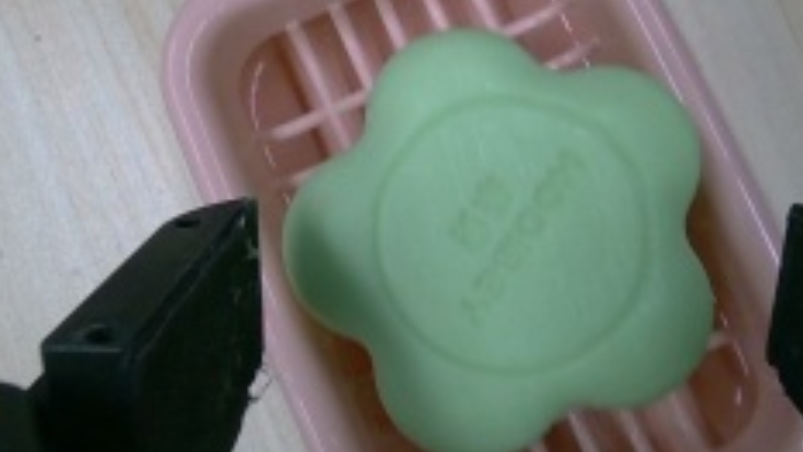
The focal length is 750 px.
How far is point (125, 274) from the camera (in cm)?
7.5
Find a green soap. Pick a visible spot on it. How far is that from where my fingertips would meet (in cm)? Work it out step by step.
Where the fingertips would meet: at (502, 233), depth ≈ 11.2 cm
Green soap: at (487, 250), depth ≈ 10.5 cm
Ahead = object depth - fingertip depth = 10.5 - 11.2 = -0.7 cm
Right of the fingertips ≈ -0.3 cm
Down from the fingertips ≈ 0.2 cm
Distance = √(ahead² + right² + down²) = √((-0.7)² + (-0.3)² + 0.2²) = 0.8 cm
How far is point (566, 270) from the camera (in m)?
0.105
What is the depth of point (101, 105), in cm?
16.0
